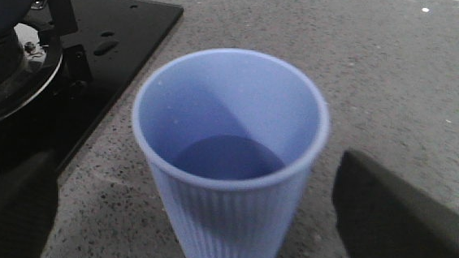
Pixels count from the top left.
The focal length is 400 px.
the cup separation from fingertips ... 4.3 inches
